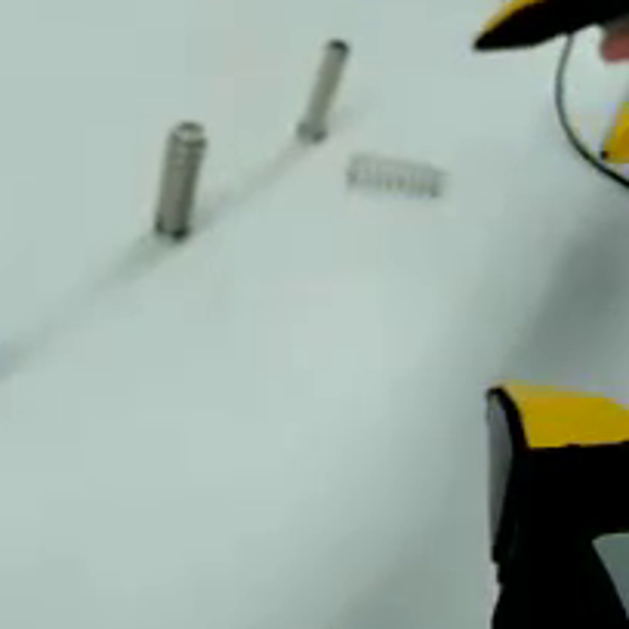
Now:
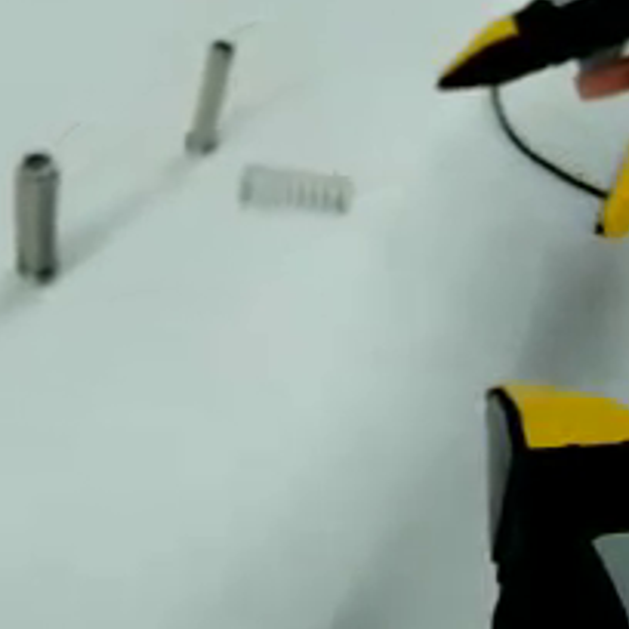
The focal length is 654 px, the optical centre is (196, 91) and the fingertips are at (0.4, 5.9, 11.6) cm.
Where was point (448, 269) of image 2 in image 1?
[529, 255]
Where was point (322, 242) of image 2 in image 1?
[415, 226]
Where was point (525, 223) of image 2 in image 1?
[597, 221]
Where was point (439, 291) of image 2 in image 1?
[520, 273]
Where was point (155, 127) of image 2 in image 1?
[268, 118]
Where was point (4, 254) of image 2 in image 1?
[137, 220]
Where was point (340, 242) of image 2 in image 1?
[432, 228]
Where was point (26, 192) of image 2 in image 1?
[174, 157]
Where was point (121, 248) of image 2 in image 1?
[240, 222]
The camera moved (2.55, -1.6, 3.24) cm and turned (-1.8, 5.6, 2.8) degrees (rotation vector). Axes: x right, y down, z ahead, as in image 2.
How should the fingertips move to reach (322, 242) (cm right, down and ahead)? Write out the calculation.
In image 1: (415, 226)
Lens distortion: noticeable, but triangulation still works here
Without the rotation = (415, 226) rotated by (1.8, -5.6, -2.8) degrees = (351, 192)
Shift in y = 192 - 242 = -50 px
Pixels from centre = 192 - 91 = 101 px
Depth = (focal length · move down - pixels from centre · move ahead) / shift = (654 · (-1.6) - 101 · 3.24) / (-50) = (-1046.4 - 327.24) / (-50) = -1373.64 / (-50) = 27.5 cm
Right of the camera ≈ 5.5 cm
Down from the camera ≈ 6.6 cm
From the fingertips = (right, down, depth) - fingertips = (5.5, 6.6, 27.5) - (0.4, 5.9, 11.6) = (5.1, 0.7, 15.9) cm
Between the fingers? no
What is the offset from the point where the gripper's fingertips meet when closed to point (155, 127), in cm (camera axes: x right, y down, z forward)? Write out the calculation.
In image 1: (268, 118)
Lens distortion: small
Without the rotation = (268, 118) rotated by (1.8, -5.6, -2.8) degrees = (205, 95)
Shift in x = 205 - 155 = 50 px
Pixels from centre = 205 - 196 = 9 px
Depth = (focal length · move right - pixels from centre · move ahead) / shift = (654 · 2.55 - 9 · 3.24) / 50 = (1667.7 - 29.16) / 50 = 1638.54 / 50 = 32.8 cm
Right of the camera = (x - centre x) · depth / focal length = (155 - 196) · 32.8 / 654 = -2.1 cm
Down from the camera = (y - centre y) · depth / focal length = (127 - 91) · 32.8 / 654 = 1.8 cm
From the fingertips = (right, down, depth) - fingertips = (-2.1, 1.8, 32.8) - (0.4, 5.9, 11.6) = (-2.5, -4.1, 21.2) cm
Between the fingers? no
